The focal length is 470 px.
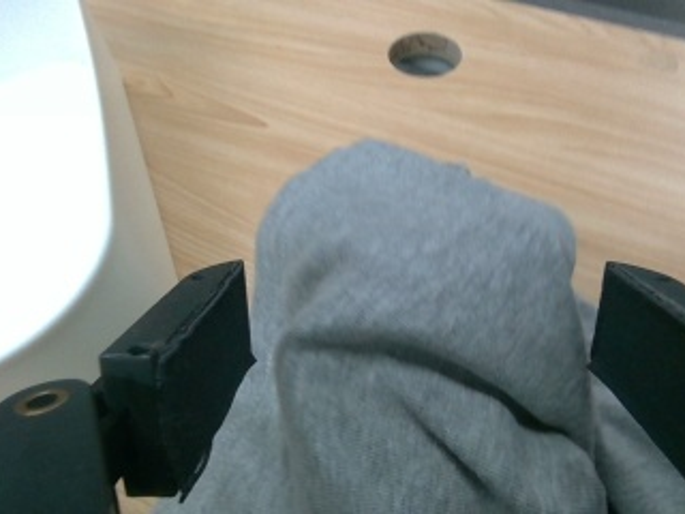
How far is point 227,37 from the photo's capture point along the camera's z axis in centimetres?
34.0

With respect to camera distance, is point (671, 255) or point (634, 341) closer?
point (634, 341)

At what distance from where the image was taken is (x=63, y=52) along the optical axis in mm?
333

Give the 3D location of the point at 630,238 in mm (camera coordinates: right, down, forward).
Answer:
(145, -9, 223)

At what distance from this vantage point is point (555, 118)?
0.271 metres

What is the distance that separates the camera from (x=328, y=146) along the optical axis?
0.900 ft

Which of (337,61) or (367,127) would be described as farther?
(337,61)

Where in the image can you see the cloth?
(409, 322)

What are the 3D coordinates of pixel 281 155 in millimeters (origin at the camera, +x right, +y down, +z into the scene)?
(-35, -59, 274)

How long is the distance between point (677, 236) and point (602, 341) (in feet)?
0.589

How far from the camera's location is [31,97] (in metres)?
0.320

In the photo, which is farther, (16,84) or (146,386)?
(16,84)

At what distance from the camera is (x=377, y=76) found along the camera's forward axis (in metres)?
0.304

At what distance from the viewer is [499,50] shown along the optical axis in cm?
31.0

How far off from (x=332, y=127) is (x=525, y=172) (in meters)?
0.116

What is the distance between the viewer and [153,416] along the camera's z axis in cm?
6.6

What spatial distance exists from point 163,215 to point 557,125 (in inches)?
9.10

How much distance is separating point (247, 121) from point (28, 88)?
0.156m
